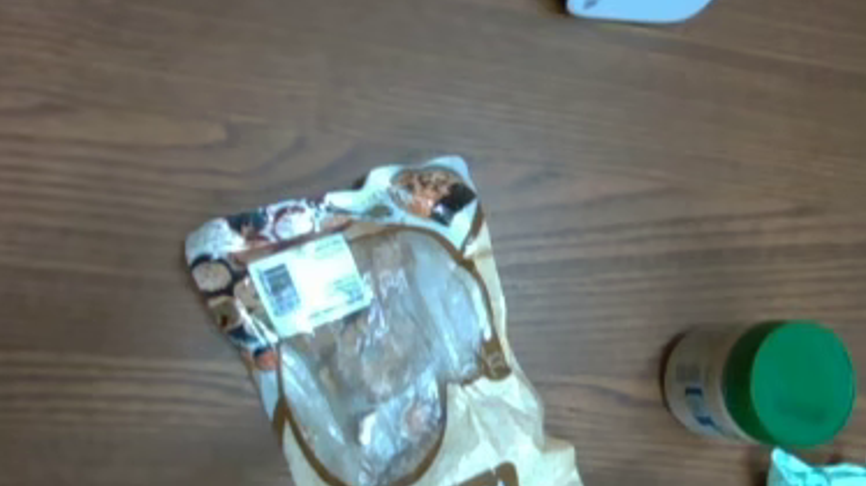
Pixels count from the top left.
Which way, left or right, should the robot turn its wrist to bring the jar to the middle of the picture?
right
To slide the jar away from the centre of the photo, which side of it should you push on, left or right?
left
